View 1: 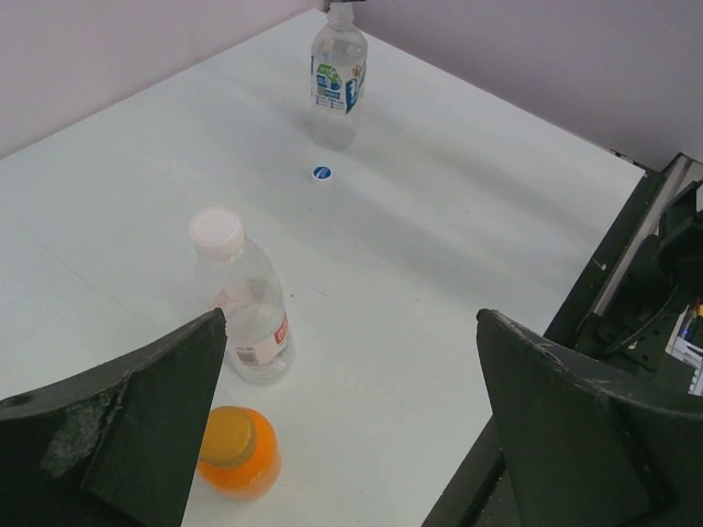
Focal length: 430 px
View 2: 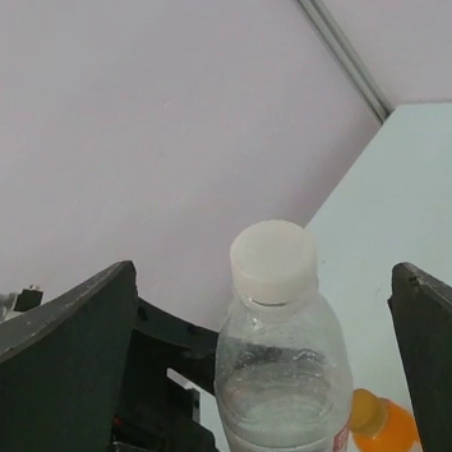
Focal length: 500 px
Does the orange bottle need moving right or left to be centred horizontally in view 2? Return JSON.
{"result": "left"}
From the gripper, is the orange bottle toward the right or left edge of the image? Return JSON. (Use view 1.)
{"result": "left"}
